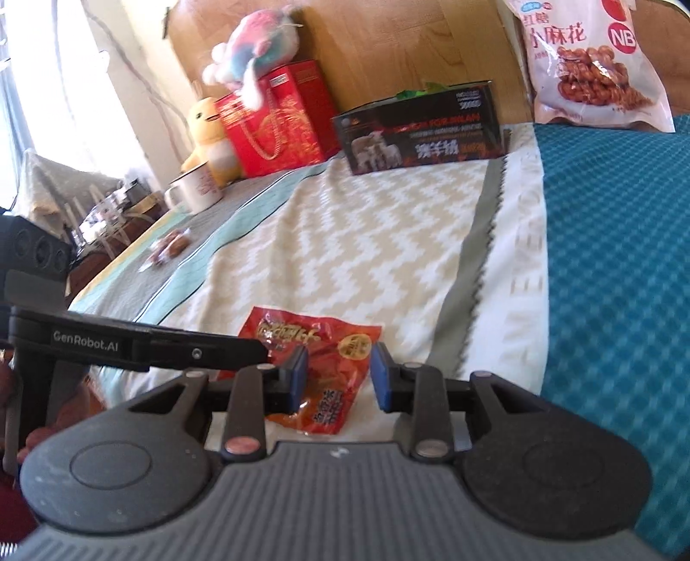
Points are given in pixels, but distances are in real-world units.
The spot at pixel x=170, y=242 lies at a distance from the spot at pixel x=108, y=98 of about 682 millimetres.
The distance separating the spot at pixel x=436, y=398 and the spot at pixel x=547, y=514 is roughly 46 millimetres.
Weighing the spot at pixel x=547, y=514 against the spot at pixel x=108, y=98 for camera distance, the nearer is the spot at pixel x=547, y=514.
Measured from the camera, the spot at pixel x=170, y=242 is 441 millimetres away.
